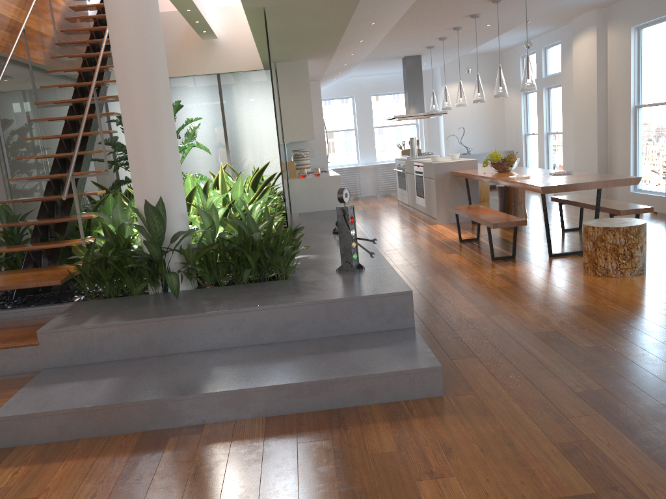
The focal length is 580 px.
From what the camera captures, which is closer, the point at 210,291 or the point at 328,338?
the point at 328,338

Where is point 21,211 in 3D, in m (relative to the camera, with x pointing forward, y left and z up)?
(5.30, 2.87, 0.35)

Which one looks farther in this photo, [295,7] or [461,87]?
[461,87]

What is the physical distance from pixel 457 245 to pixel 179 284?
3612mm

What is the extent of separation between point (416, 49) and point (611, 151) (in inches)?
128

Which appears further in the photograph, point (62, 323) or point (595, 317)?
point (595, 317)

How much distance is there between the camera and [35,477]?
2.37 meters

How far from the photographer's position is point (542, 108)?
1020 cm

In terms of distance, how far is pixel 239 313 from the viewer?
323cm

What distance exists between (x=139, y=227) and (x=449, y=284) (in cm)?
246

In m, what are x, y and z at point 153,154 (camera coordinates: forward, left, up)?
(3.65, 1.14, 0.60)

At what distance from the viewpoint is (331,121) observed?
12445mm

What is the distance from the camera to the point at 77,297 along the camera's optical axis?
397 centimetres

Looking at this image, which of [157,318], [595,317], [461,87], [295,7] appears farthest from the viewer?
[461,87]

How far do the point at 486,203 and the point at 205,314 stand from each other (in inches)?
288

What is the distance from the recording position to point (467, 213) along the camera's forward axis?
5974 millimetres

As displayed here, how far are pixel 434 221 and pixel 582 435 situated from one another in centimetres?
591

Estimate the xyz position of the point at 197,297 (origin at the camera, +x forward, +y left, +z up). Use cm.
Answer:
(358, 84, -30)

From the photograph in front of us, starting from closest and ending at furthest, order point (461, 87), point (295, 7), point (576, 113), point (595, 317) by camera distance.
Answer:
point (595, 317) → point (295, 7) → point (461, 87) → point (576, 113)

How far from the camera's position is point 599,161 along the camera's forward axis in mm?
8325

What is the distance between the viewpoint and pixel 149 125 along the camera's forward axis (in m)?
3.62

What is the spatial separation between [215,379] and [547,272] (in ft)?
10.3

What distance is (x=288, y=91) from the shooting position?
23.7ft
